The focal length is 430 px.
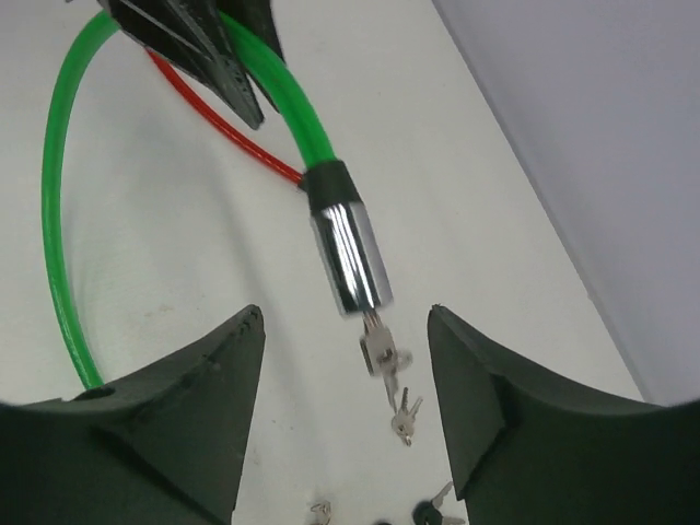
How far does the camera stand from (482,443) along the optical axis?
88 millimetres

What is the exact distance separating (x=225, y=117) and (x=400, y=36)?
1.002ft

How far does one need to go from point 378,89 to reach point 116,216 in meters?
0.35

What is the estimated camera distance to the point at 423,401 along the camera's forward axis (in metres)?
0.43

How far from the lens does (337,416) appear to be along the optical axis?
0.39 metres

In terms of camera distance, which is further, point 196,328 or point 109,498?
point 196,328

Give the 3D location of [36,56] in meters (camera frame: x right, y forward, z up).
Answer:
(-0.303, 0.405, 0.201)

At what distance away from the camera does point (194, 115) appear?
444 mm

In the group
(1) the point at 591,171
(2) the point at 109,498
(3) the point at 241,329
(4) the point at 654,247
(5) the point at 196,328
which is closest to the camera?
(2) the point at 109,498

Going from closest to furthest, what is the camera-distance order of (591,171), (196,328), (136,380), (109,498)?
(109,498) < (136,380) < (196,328) < (591,171)

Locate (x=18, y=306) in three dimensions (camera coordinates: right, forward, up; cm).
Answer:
(-26.3, 33.2, -3.2)

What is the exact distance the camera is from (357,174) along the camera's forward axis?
49.2 centimetres

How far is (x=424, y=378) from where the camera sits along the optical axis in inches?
17.14

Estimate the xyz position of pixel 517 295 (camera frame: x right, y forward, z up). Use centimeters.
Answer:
(20.3, 51.7, -3.7)

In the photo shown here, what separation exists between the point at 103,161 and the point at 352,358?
30.0cm

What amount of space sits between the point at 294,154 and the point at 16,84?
26.3cm

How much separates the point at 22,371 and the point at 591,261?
636 mm

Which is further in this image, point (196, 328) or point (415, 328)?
point (415, 328)

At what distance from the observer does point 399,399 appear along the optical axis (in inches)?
16.39

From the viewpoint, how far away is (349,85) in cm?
53.6

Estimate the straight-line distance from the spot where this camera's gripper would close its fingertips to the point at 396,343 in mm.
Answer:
298

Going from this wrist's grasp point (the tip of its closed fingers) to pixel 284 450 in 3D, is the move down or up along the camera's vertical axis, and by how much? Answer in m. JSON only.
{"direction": "down", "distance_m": 0.142}

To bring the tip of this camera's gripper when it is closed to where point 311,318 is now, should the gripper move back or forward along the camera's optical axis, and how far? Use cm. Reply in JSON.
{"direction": "forward", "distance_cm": 26.5}

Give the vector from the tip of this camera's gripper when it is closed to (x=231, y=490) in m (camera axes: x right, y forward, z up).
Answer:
(-0.029, -0.044, -0.039)

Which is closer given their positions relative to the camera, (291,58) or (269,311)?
(269,311)

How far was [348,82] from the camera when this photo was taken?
53.7cm

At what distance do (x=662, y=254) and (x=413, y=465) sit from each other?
384 mm
